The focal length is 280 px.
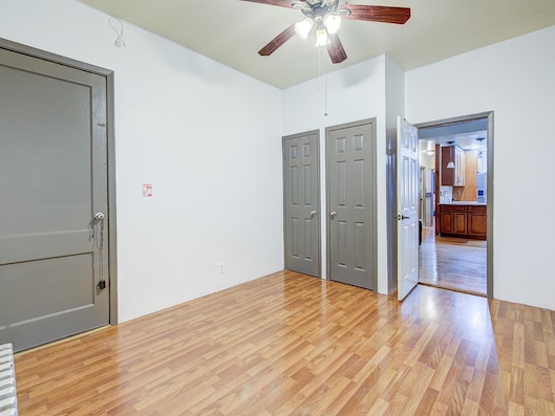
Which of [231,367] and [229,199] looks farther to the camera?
[229,199]

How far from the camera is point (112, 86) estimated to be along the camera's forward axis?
2.66 meters

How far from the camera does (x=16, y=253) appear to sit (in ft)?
7.35

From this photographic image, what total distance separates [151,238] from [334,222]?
2.30 metres

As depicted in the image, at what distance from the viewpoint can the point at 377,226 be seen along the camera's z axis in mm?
3411

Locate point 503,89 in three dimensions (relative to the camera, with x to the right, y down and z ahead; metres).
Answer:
(2.52, -1.32, 3.01)

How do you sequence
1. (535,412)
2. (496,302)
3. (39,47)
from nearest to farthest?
1. (535,412)
2. (39,47)
3. (496,302)

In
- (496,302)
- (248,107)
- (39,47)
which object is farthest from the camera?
(248,107)

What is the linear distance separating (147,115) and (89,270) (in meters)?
1.59

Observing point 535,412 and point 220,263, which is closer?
point 535,412

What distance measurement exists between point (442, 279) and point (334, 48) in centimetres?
335

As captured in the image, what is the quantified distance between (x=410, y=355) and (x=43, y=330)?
293cm

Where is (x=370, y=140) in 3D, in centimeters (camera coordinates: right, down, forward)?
(116, -83, 341)

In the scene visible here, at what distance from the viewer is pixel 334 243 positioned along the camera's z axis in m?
3.87

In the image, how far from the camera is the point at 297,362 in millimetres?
2057

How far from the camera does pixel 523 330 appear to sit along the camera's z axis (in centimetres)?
240

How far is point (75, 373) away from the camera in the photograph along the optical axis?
200 centimetres

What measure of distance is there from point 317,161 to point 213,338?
264 centimetres

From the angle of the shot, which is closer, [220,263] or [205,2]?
[205,2]

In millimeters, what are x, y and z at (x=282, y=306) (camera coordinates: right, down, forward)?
(64, 1078, 3063)

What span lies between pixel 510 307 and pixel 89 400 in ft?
12.4

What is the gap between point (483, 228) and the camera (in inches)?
264

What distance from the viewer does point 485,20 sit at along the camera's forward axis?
8.58 feet
